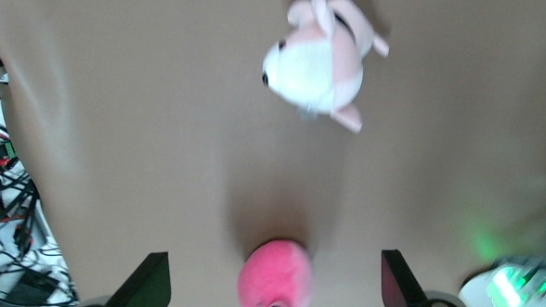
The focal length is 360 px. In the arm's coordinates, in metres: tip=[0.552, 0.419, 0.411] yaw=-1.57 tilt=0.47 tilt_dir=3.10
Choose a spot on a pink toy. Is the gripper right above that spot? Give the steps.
Pink toy: pixel (314, 68)
Spot straight below the gripper: (291, 40)
Gap right in the image ≈ 0.024 m
Gap up in the image ≈ -0.021 m
Image right, in the arm's axes = (cos(yaw), sin(yaw)) = (cos(-1.57), sin(-1.57)) = (0.001, -1.000)
Image up, in the arm's axes = (-sin(yaw), cos(yaw)) = (1.000, 0.001)
Move = gap right * image right + gap up * image up = 0.024 * (0.001, -1.000) + (-0.021) * (1.000, 0.001) = (-0.021, -0.024) m
Target = tip + move = (0.552, 0.419) + (-0.021, -0.024) = (0.531, 0.395) m
Distance to move = sqrt((-0.021)^2 + (-0.024)^2) = 0.032 m
Lined up (within 0.02 m)? 0.032 >= 0.02, so no
